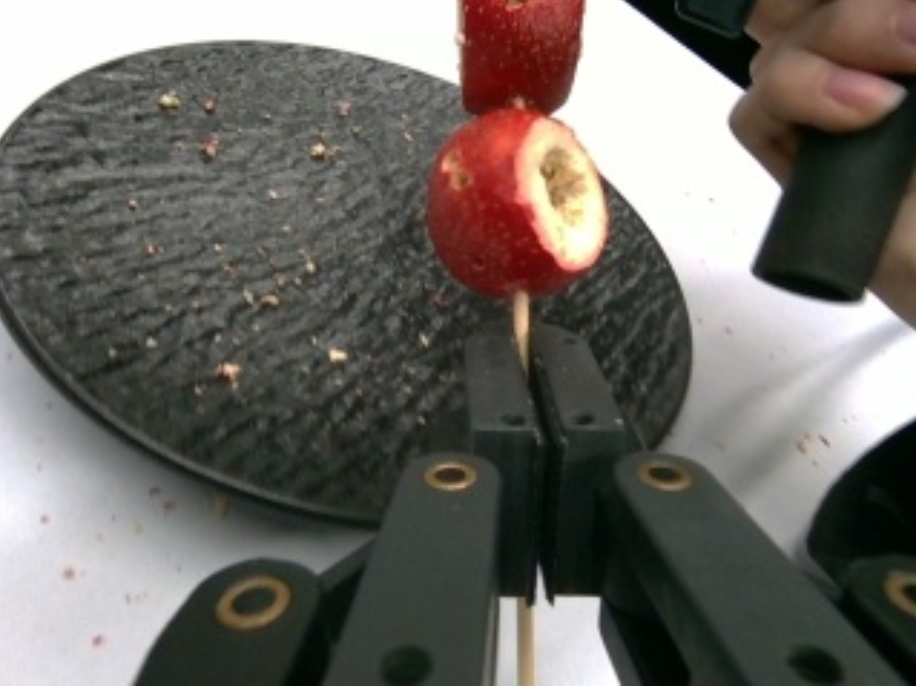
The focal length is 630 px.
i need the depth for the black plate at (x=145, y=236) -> Around 16.8 cm.
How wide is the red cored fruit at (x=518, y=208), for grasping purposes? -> Around 2.6 cm.
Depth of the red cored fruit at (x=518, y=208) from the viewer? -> Around 8.6 cm.
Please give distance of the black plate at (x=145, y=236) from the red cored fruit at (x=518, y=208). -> Around 12.5 cm.
